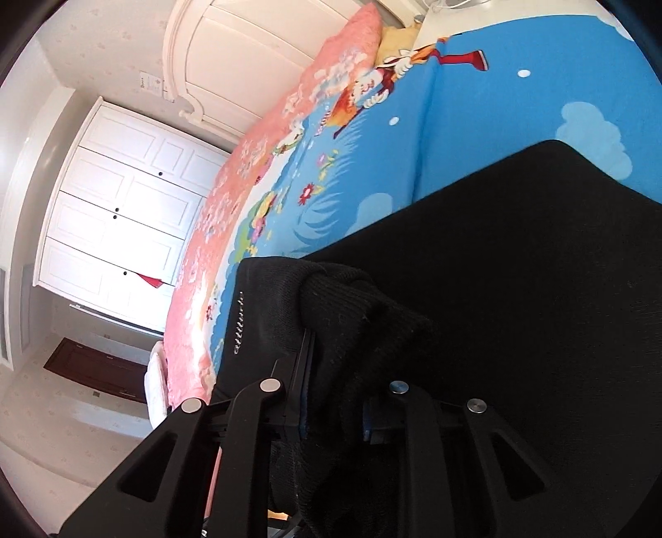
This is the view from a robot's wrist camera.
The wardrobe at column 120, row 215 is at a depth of 1481 millimeters.
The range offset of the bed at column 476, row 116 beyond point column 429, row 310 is 27 millimeters.
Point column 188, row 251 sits 1412 millimeters from the camera.
